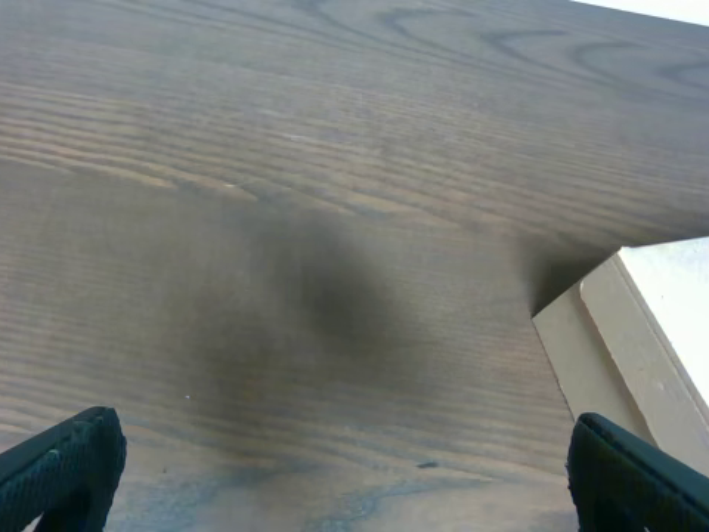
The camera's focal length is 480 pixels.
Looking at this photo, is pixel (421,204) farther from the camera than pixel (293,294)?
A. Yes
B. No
A.
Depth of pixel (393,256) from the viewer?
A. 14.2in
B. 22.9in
A.
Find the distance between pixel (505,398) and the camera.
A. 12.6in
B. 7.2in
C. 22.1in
A.
